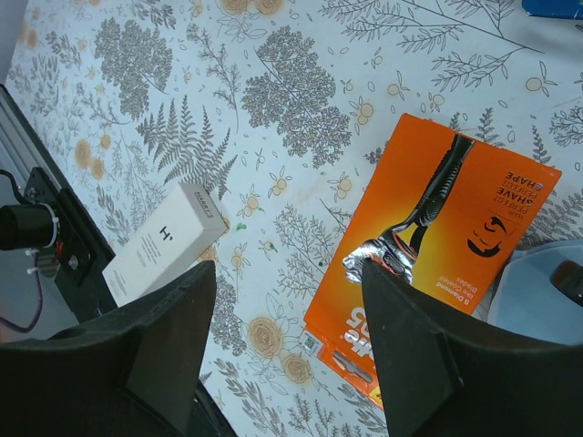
Q1. Does aligning the hand with the white box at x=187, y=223 involve moving right? Answer in JSON.
A1. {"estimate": false}

Q2. remaining TCP advance to the white box (mm)? Answer in JSON.
A2. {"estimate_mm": 134}

Q3. What's the lateral misalignment of the orange pack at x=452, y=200 relative to the jaws (mm)? Answer in JSON. Count right as positive.
A3. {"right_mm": 103}

Q4. How far forward along the gripper's pointing direction does the orange pack sit relative to the gripper's fingertips (mm)? Answer in JSON.
A4. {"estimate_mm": 76}

